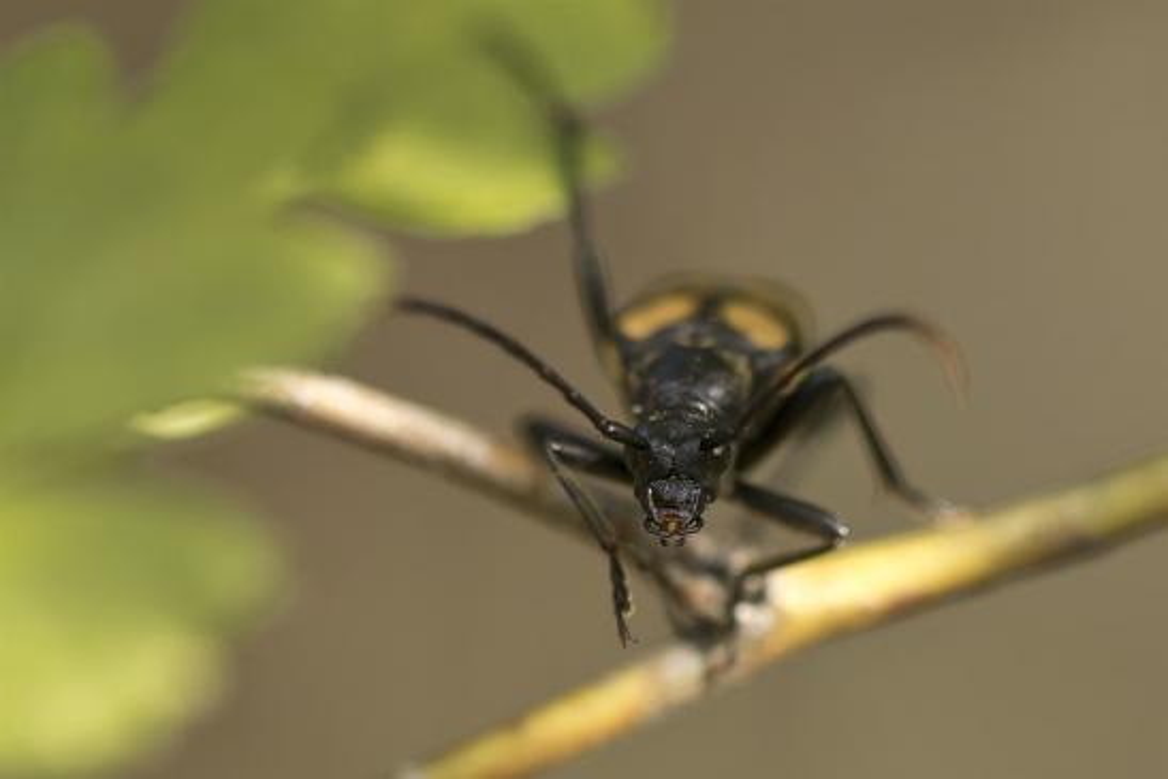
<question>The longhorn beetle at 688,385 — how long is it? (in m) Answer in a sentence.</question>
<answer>That's around 0.015 m.</answer>
